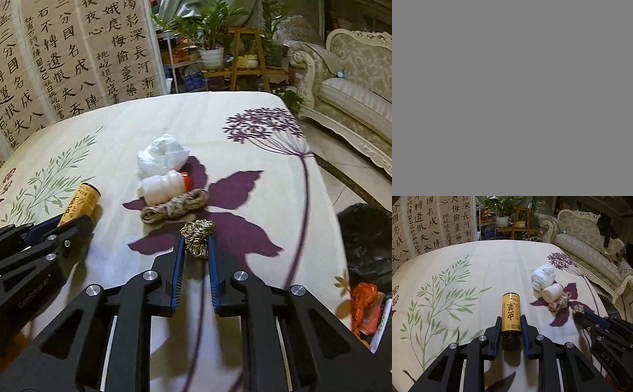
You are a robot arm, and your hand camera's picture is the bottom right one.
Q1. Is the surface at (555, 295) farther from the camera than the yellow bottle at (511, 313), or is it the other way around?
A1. The surface at (555, 295) lies farther out.

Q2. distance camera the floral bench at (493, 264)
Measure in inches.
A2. It's about 8.6 in away.

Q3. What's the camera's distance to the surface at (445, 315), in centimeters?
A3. I'd say 12.6 cm.

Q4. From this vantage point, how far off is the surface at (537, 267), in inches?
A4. About 8.7 in.

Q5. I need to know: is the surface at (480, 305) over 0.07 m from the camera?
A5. Yes.

